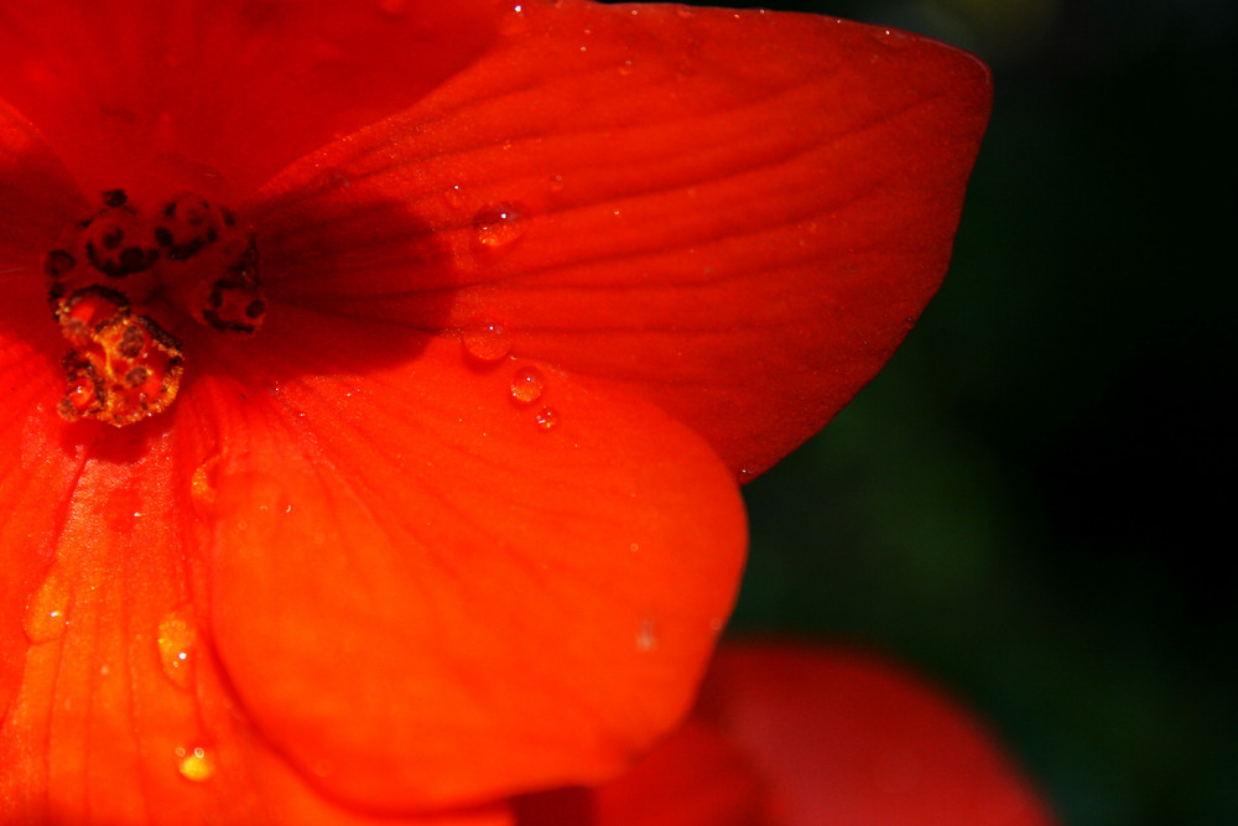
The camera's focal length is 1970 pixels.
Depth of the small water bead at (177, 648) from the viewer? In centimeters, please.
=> 6.4
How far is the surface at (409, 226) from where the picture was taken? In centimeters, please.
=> 6.4
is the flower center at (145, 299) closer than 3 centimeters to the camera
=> no
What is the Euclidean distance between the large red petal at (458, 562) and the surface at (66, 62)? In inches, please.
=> 0.8
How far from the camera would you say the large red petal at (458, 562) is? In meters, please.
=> 0.062
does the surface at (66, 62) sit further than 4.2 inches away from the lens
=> no
